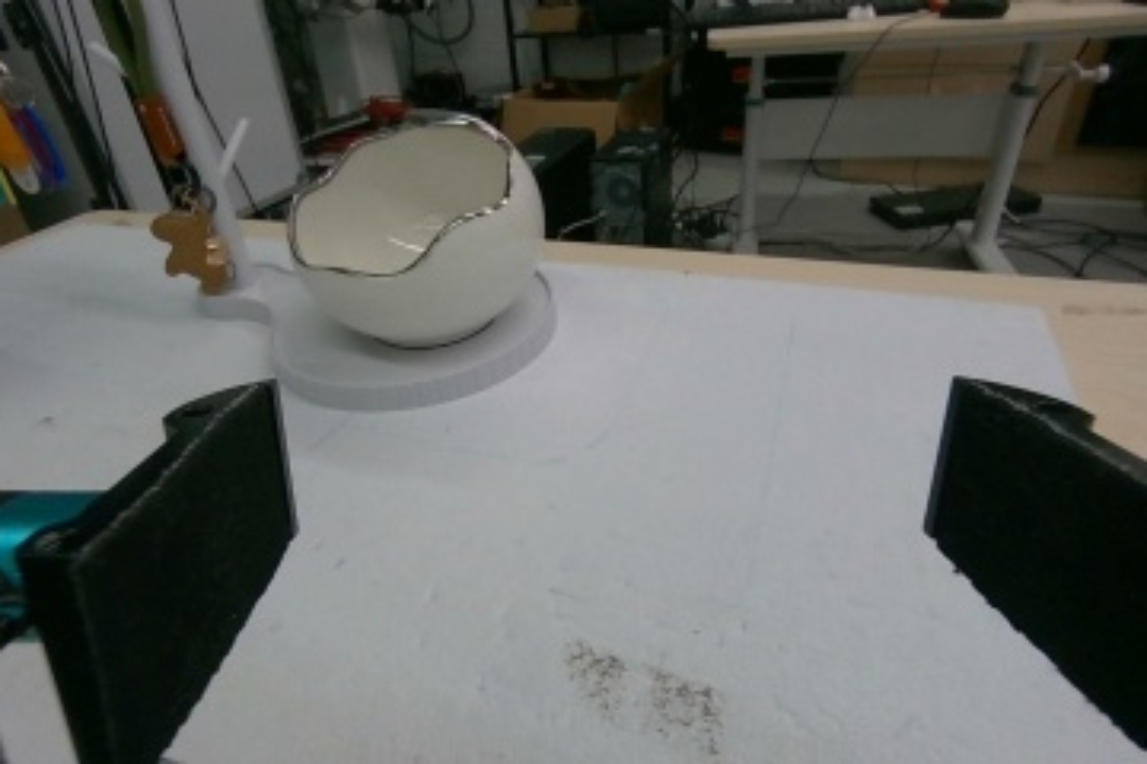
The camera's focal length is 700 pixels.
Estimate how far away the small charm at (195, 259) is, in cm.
43.4
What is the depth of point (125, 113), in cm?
161.8
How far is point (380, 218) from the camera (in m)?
0.410
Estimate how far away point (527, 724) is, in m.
0.208
